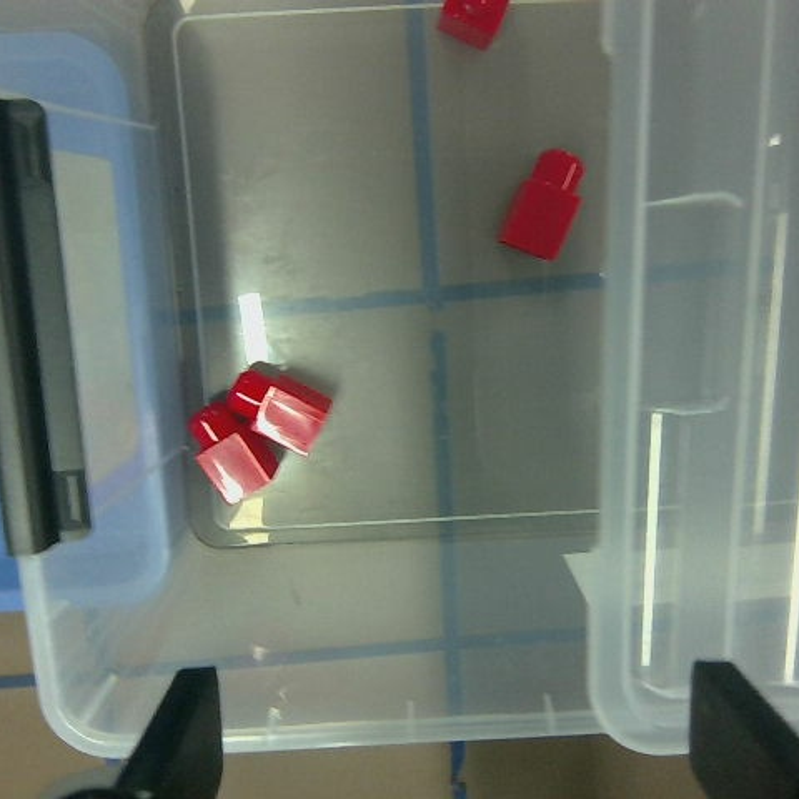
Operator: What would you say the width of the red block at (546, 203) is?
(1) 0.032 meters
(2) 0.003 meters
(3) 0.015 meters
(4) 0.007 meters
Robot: 1
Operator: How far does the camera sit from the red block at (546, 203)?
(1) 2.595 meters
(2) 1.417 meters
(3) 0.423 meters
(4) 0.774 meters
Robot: 3
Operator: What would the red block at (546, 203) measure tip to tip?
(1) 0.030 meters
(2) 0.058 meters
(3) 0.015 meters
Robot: 2
